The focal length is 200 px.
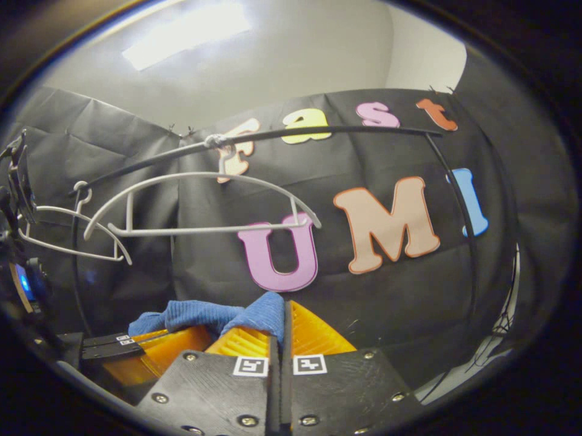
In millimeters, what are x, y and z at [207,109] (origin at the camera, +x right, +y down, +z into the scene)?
(-640, -989, 1205)

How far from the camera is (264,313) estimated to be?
110mm

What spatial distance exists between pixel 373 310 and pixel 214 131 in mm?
1238

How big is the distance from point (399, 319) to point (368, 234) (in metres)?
0.359

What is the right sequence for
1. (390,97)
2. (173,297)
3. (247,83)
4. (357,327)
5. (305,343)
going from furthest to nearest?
1. (247,83)
2. (390,97)
3. (173,297)
4. (357,327)
5. (305,343)

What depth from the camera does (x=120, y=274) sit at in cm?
47.4

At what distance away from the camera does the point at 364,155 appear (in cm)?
69.2

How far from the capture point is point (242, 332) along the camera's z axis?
0.089m

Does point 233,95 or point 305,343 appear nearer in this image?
point 305,343

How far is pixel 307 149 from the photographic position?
75.9cm

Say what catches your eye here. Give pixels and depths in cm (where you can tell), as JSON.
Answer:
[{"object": "bare white hanger", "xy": [193, 230]}, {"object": "blue cloth", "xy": [206, 315]}, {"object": "black rail", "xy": [314, 129], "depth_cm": 30.7}, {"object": "stand", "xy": [17, 175]}]

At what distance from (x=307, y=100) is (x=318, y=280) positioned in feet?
3.324

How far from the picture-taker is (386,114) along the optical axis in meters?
0.741

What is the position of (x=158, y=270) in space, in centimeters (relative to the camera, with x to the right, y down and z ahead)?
(-51.9, 23.6, 60.7)

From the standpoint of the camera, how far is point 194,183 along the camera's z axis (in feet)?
2.747

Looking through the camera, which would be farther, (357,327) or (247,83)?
(247,83)

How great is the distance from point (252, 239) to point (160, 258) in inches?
15.65

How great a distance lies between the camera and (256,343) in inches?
3.18
